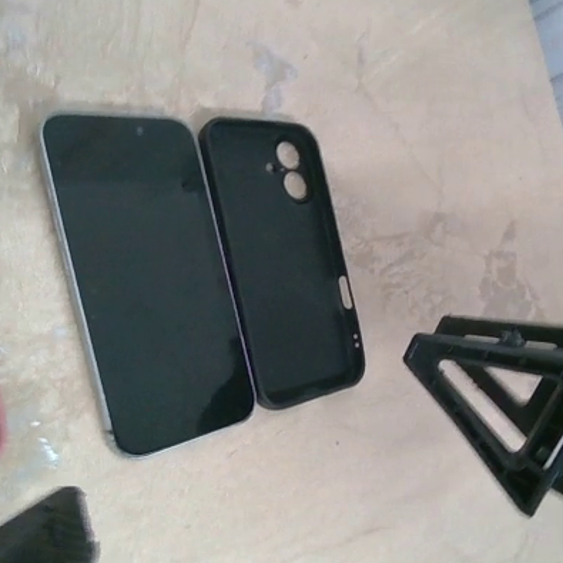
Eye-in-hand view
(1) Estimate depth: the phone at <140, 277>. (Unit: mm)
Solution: 240 mm
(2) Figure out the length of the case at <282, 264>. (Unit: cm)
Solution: 15 cm
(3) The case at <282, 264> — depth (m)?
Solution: 0.30 m
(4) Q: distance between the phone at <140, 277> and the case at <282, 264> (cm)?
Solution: 8 cm
